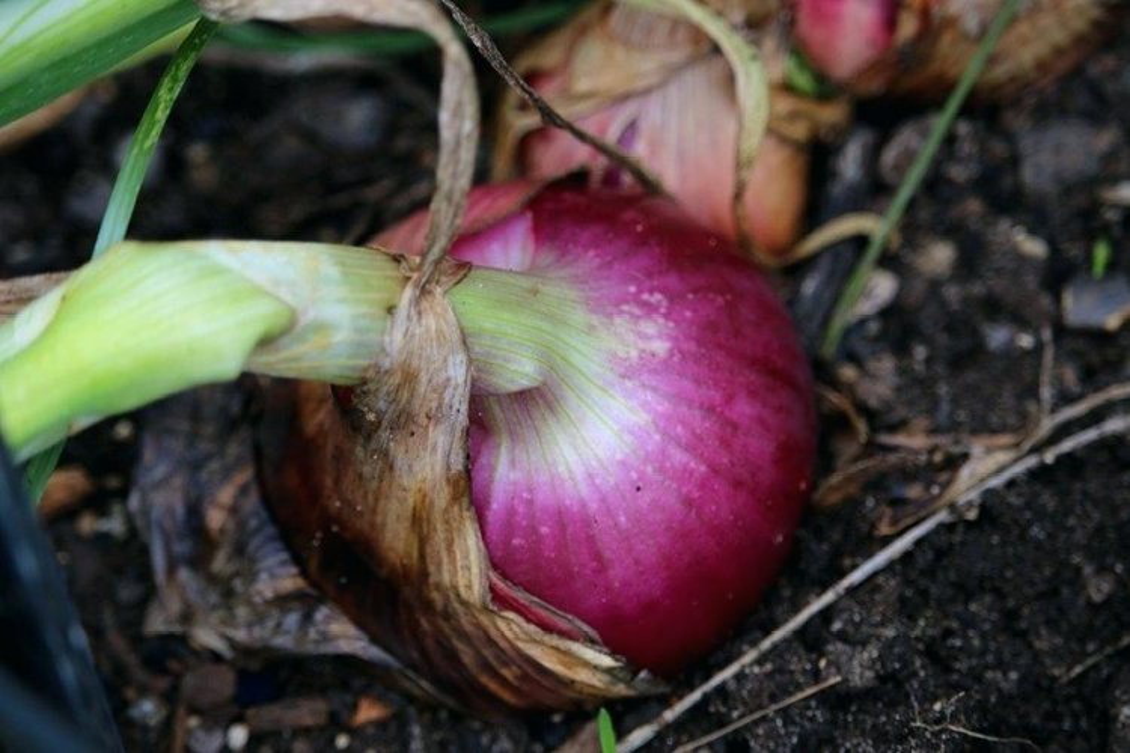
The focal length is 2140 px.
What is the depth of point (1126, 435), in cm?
33.4
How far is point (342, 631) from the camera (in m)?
0.325
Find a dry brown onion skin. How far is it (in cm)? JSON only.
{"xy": [422, 524], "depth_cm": 29.2}
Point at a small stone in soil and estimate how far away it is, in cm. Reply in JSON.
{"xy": [290, 714], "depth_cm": 33.9}
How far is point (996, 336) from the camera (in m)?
0.356
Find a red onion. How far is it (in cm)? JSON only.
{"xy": [636, 423], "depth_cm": 29.6}
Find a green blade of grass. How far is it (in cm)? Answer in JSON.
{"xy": [128, 196], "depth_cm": 28.9}
